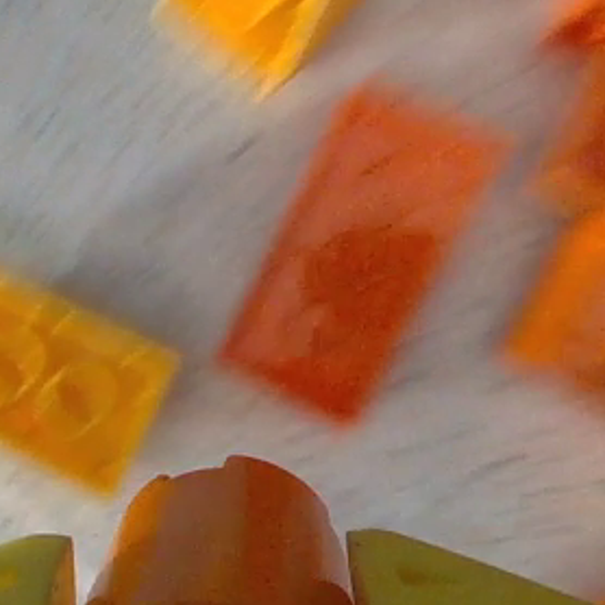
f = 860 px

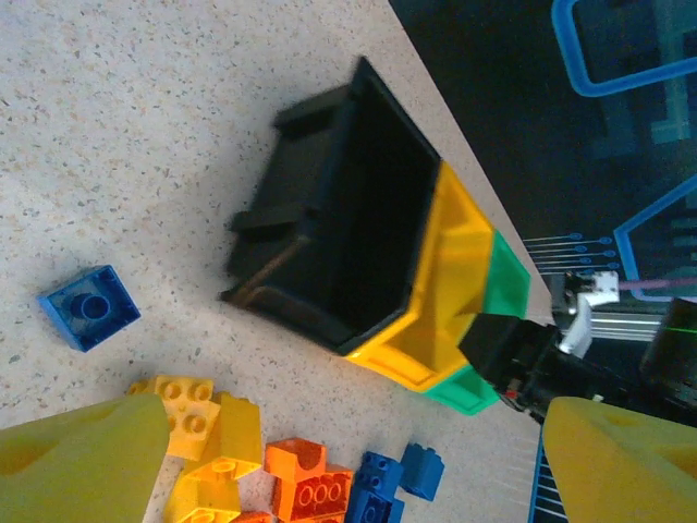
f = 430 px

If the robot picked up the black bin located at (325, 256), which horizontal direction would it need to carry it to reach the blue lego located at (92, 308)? Left.
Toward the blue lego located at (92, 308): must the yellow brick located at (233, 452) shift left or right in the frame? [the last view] Left.
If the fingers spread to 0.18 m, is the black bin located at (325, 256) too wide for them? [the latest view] No.
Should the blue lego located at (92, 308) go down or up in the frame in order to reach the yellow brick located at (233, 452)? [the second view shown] Down.
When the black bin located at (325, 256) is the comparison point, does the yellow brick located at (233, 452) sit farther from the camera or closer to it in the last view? Closer.
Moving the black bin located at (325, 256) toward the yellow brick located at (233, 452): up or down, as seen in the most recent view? Down.
